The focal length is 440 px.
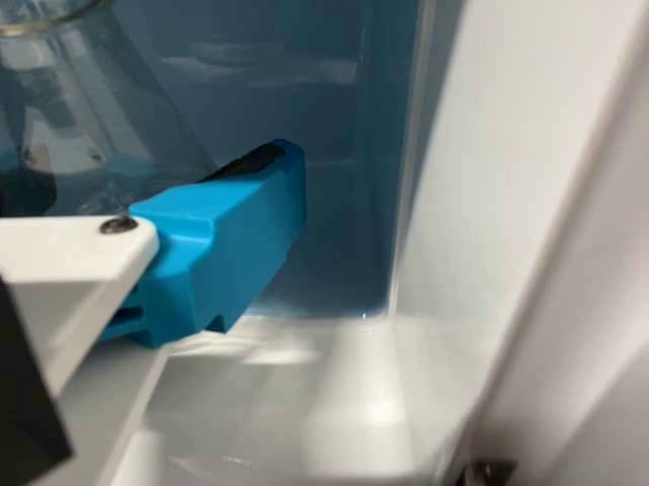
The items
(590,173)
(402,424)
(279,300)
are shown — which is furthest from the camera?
(279,300)

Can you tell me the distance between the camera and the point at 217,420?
17.0 cm

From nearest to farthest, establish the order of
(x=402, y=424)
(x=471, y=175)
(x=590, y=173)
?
(x=590, y=173), (x=471, y=175), (x=402, y=424)

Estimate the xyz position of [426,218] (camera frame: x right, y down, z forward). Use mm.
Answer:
(28, -7, 115)

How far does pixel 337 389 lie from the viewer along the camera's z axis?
0.175 metres

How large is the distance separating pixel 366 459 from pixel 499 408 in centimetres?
8.2

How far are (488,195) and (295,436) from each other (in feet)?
0.408

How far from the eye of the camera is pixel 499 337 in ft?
0.249

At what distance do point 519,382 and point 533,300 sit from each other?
2.2cm

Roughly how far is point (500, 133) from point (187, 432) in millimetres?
153

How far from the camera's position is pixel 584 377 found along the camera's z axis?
0.239ft

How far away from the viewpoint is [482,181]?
0.078 meters

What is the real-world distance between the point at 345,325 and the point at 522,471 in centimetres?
10.5

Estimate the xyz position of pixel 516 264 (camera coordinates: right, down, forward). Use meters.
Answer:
(0.030, 0.003, 0.068)

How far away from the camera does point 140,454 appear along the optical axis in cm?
16.2

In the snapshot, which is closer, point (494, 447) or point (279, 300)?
point (494, 447)

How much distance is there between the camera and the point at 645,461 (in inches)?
2.50

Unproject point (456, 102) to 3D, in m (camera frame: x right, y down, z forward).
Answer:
(0.027, -0.028, 0.088)

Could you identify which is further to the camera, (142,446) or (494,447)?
(142,446)

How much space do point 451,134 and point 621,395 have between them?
0.181ft

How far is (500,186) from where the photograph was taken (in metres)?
0.071

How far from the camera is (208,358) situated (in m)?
0.188

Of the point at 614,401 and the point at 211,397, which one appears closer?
the point at 614,401
